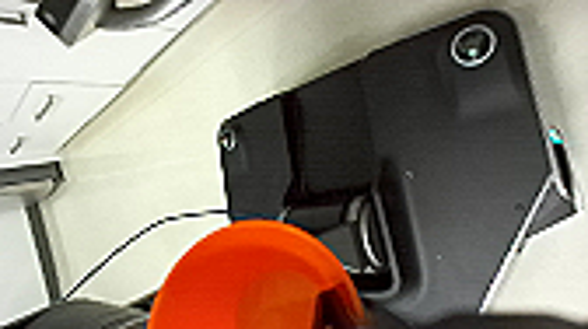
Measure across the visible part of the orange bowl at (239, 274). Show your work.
Real size ≈ 8.6 cm
Opposite edges: (169, 274), (348, 274)
Size in pixels = 348 - 169 = 179 px
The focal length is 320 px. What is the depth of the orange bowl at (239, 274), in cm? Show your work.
Distance = focal length * real size / size in pixels = 320 * 8.6 / 179 = 15.4 cm
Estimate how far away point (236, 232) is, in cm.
15.6
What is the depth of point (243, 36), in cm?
106.8
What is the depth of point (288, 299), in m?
0.164
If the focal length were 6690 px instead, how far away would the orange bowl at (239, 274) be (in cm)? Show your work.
Distance = focal length * real size / size in pixels = 6690 * 8.6 / 179 = 321.4 cm
